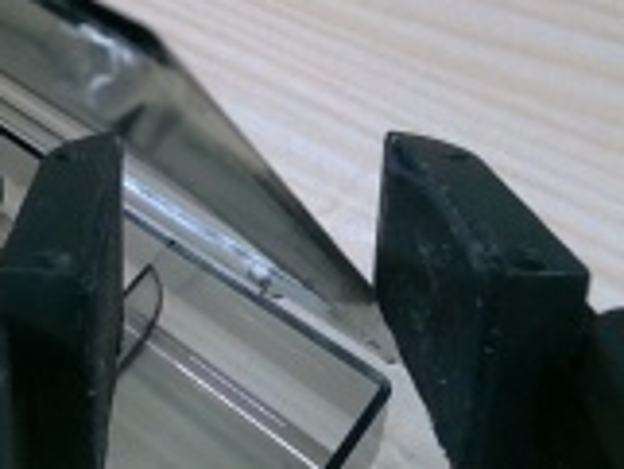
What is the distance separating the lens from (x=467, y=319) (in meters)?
0.078

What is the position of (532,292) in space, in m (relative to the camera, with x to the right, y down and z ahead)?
(0.018, 0.005, 0.074)

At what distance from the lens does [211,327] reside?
21.0cm

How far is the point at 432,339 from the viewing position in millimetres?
88

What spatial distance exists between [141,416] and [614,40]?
0.552 feet

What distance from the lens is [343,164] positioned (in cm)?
23.4

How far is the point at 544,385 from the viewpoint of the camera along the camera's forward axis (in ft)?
0.253

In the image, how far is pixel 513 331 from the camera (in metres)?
0.075

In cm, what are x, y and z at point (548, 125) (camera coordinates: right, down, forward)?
(6.3, -3.0, 23.8)

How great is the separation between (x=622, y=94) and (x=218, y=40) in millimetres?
116

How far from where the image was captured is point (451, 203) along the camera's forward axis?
0.084 meters

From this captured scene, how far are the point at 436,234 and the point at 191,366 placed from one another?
131 mm

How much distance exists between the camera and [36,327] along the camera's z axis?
0.072m

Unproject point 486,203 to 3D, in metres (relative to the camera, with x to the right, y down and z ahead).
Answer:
(0.016, -0.003, 0.084)

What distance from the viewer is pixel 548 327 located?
2.96 inches

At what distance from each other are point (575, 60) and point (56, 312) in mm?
209

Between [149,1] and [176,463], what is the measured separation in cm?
15.0
